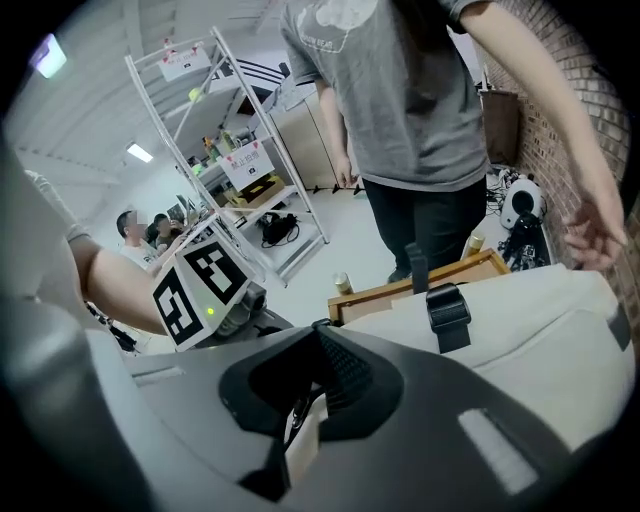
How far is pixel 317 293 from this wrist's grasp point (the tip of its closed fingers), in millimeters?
1010

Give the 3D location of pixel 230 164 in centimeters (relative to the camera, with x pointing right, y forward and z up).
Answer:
(-50.3, 71.1, 50.1)

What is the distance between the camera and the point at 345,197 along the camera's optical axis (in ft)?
6.535

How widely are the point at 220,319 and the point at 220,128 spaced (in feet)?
3.702

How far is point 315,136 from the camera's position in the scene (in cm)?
177.4

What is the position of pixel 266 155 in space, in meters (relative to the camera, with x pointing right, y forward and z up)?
(-0.336, 0.836, 0.621)

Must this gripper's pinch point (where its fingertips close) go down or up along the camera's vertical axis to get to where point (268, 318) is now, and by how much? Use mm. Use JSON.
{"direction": "down", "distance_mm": 24}

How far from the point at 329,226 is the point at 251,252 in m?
0.916

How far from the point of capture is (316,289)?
111.4 centimetres

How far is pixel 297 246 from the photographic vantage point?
1.291 meters

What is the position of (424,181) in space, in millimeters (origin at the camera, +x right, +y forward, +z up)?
(257, 304, 174)

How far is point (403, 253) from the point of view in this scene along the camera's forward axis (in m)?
0.664

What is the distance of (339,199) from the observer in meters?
2.012

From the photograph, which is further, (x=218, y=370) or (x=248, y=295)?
(x=248, y=295)

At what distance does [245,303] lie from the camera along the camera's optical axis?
13.9 centimetres

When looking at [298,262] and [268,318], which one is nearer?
[268,318]

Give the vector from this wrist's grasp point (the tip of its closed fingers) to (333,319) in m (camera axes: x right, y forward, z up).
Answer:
(0.028, 0.107, -0.047)

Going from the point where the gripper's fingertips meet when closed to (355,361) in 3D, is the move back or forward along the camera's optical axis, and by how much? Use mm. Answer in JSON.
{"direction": "back", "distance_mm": 39}

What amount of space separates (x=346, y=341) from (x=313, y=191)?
109.52 inches

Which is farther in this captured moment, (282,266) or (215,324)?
(282,266)

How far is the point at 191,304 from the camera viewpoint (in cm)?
8.2

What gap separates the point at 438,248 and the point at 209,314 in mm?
524

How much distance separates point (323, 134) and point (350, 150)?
468mm

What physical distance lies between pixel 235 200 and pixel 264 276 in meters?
0.777

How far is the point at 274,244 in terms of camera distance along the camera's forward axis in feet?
4.778

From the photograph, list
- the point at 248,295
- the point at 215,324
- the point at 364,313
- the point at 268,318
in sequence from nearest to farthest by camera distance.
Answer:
the point at 215,324 < the point at 248,295 < the point at 268,318 < the point at 364,313

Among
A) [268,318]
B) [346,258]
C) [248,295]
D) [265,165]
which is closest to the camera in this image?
[248,295]
